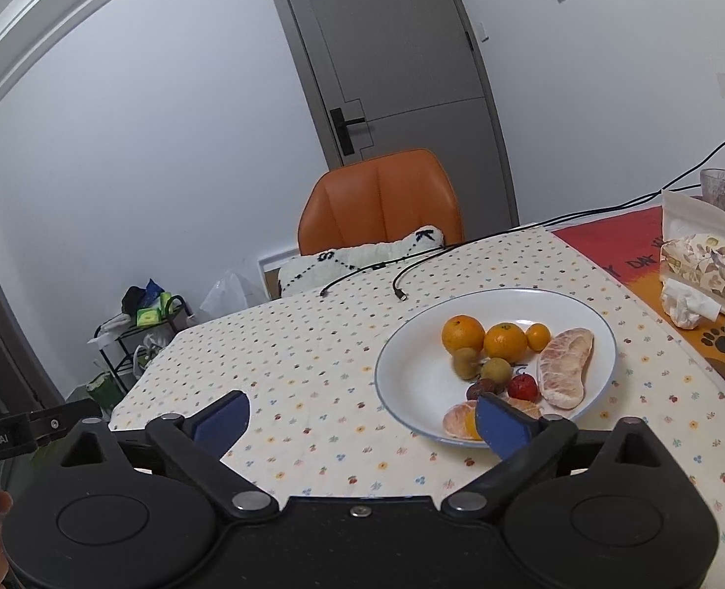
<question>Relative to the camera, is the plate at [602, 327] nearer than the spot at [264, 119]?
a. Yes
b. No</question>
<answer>a.</answer>
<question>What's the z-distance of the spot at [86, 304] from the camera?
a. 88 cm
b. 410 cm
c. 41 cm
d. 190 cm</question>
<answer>d.</answer>
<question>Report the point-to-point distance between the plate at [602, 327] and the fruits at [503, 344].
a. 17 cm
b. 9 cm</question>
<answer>b.</answer>
